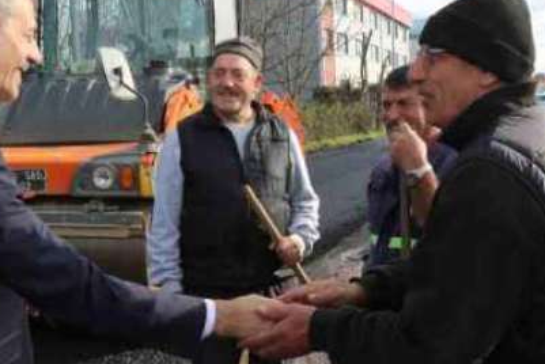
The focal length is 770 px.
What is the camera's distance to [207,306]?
223 centimetres

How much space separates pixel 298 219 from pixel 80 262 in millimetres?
1904

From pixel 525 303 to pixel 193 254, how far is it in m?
1.98

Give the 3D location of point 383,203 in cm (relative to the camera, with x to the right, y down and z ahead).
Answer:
(45, 9, 318)

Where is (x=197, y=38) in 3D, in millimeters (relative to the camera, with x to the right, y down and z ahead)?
(-612, -1166, 6326)

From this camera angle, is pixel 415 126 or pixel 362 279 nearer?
pixel 362 279

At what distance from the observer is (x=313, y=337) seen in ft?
6.72

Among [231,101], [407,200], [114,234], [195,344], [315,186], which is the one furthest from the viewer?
[315,186]

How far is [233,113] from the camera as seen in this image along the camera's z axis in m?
3.50

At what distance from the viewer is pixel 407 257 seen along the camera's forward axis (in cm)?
276

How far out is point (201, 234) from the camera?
11.3ft

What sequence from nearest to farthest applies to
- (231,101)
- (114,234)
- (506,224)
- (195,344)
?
1. (506,224)
2. (195,344)
3. (231,101)
4. (114,234)

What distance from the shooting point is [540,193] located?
5.53 feet

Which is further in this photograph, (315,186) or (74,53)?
(315,186)

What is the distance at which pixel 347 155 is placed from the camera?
826 inches

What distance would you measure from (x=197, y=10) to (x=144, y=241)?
2.17m

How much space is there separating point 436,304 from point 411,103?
5.07 feet

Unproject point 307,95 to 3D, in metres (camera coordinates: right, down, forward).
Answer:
(1.62, -3.98, 36.05)

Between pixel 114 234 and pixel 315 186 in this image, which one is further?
pixel 315 186

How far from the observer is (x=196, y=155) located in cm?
344

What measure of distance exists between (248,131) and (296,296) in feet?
3.56

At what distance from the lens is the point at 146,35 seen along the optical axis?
20.8ft

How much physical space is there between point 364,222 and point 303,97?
2524 centimetres
